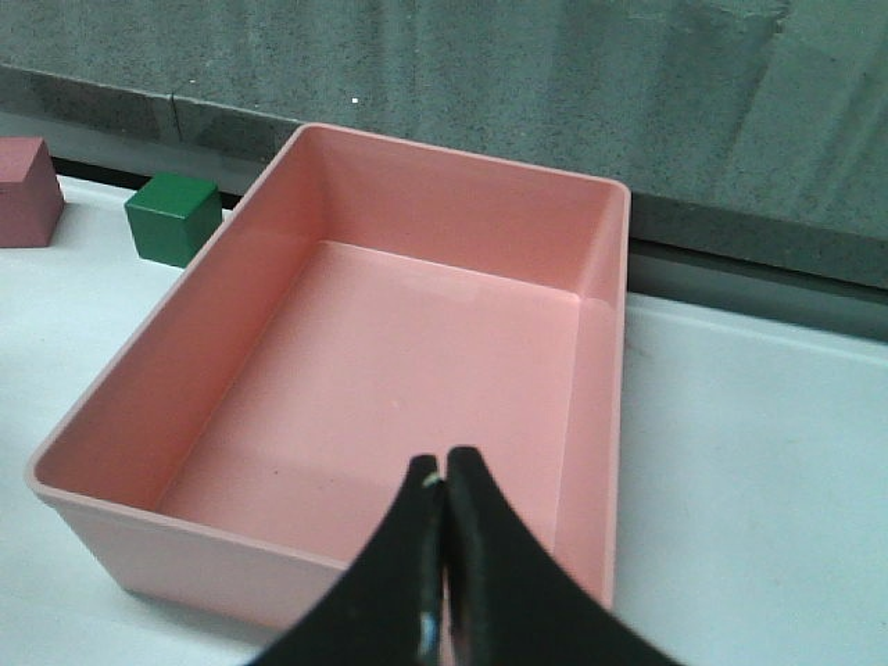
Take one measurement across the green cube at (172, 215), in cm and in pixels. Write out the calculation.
Physical span ≈ 6.7 cm
Endpoints: (163, 263), (180, 177)
Span in pixels = √((180 − 163)² + (263 − 177)²) = 88 px
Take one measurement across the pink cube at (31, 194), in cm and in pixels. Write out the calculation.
Physical span ≈ 8.2 cm
Endpoints: (31, 138), (31, 246)
Span in pixels = 246 − 138 = 108 px
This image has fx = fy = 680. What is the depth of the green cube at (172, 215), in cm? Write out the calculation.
Distance from the camera = focal length × physical span / span in pixels = 680 × 6.7 / 88 = 51.8 cm
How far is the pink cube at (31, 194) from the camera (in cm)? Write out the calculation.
Distance from the camera = focal length × physical span / span in pixels = 680 × 8.2 / 108 = 51.6 cm
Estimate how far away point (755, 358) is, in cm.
51.5
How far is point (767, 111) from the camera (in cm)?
61.2
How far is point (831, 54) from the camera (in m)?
0.736
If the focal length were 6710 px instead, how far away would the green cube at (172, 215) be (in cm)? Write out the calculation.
Distance from the camera = focal length × physical span / span in pixels = 6710 × 6.7 / 88 = 510.9 cm
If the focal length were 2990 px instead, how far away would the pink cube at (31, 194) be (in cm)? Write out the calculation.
Distance from the camera = focal length × physical span / span in pixels = 2990 × 8.2 / 108 = 227.0 cm
